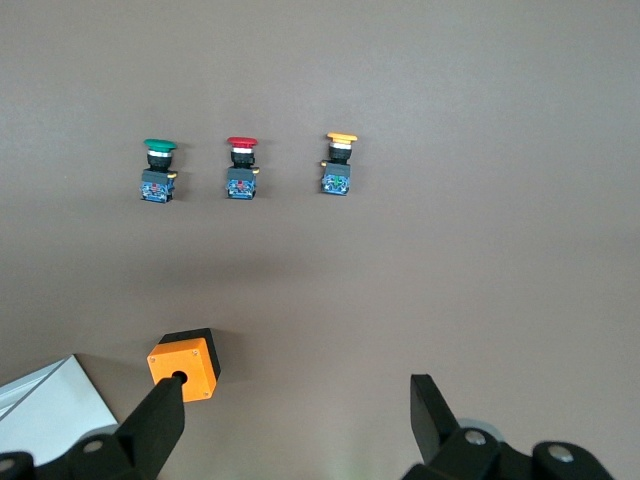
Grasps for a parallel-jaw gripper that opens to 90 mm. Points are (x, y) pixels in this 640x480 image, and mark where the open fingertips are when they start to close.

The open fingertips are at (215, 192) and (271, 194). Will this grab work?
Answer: Yes

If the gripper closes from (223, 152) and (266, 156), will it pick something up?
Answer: Yes

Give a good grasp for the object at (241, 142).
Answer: [[222, 167], [267, 169]]

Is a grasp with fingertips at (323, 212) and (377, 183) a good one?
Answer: No

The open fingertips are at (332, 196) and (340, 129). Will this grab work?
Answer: Yes

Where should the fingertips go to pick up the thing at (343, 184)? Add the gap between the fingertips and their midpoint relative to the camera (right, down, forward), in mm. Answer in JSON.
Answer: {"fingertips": [[314, 160], [357, 166]], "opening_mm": 58, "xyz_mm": [18, -104, 516]}

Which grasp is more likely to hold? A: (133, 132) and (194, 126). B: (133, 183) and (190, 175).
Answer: B

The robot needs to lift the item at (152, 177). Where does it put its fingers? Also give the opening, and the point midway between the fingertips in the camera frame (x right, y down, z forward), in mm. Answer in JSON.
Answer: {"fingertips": [[141, 166], [185, 175]], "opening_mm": 58, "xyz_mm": [-210, -94, 511]}

